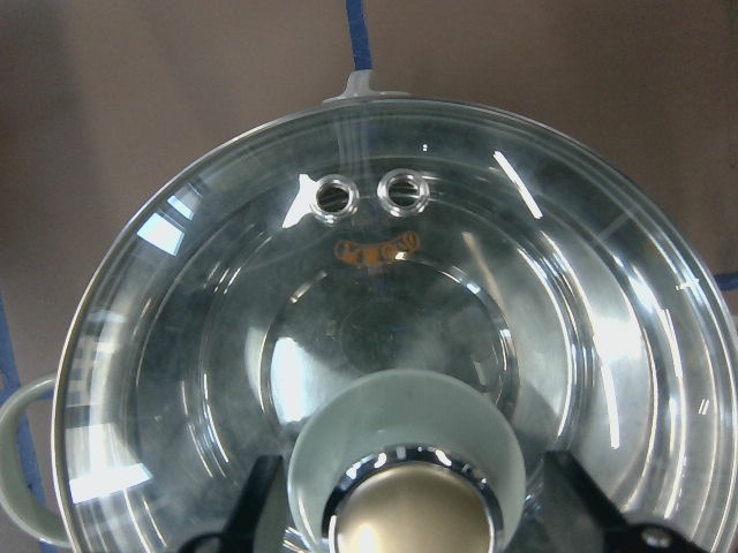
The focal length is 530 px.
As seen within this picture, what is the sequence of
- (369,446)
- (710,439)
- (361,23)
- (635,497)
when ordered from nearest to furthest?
(369,446)
(710,439)
(635,497)
(361,23)

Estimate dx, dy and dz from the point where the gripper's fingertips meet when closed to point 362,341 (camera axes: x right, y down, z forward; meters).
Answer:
(-0.018, -0.024, 0.118)

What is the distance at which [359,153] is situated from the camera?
0.660ft

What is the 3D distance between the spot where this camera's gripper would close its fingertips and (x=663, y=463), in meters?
0.11

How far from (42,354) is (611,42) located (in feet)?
1.26

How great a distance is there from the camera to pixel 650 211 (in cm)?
18.6

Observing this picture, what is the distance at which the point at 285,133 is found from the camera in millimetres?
189

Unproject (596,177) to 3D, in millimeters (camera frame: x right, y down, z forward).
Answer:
(79, -34, 190)

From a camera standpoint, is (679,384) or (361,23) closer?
(679,384)

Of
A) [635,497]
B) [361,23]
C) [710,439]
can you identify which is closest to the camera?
[710,439]

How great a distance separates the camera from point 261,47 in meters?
0.31

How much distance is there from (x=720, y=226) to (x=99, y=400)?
0.34m

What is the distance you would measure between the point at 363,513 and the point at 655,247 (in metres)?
0.14

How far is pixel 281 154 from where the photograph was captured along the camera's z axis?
194mm

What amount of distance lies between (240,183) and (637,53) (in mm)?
250

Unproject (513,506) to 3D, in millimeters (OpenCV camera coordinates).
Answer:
(39, 66, 150)

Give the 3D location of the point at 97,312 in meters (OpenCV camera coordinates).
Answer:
(-0.096, 0.014, 0.183)

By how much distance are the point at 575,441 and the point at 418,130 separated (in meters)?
0.16

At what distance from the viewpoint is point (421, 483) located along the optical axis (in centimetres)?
13.2

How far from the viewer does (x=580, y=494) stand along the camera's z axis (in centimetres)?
12.2

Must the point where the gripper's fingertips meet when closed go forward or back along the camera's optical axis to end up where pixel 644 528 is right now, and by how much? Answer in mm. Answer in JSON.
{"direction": "back", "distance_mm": 54}

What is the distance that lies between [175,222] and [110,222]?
0.15 m

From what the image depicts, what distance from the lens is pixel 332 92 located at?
0.31m

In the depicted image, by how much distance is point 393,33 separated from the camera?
30.7cm

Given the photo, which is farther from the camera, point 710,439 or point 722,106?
point 722,106

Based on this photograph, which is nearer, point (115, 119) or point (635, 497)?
point (635, 497)

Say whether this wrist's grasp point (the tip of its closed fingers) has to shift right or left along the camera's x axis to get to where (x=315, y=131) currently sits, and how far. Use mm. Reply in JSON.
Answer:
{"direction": "left", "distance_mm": 33}
